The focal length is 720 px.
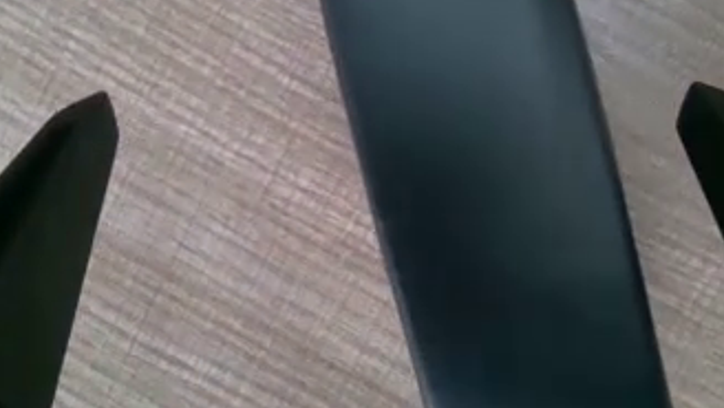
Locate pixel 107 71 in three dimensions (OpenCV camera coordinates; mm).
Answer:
(-60, -31, 167)

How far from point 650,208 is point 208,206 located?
9.9 centimetres

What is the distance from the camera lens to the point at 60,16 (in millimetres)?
166

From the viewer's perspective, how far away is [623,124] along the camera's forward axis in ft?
0.513

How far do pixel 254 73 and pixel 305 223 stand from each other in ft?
0.121

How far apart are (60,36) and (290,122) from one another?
0.058m

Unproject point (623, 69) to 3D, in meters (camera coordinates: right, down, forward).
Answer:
(0.056, -0.029, 0.154)

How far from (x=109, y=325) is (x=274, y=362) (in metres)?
0.041

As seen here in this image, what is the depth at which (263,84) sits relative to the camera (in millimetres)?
167

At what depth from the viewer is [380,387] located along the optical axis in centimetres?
17.1

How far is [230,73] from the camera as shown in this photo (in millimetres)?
167

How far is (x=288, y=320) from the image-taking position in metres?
0.171

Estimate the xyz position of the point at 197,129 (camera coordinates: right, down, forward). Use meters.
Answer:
(-0.039, -0.018, 0.168)

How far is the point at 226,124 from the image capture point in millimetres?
168

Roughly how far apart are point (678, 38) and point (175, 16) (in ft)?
0.366

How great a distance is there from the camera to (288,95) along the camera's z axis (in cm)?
16.7

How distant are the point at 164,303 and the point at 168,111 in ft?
0.149

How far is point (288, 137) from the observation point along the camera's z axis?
0.168 meters
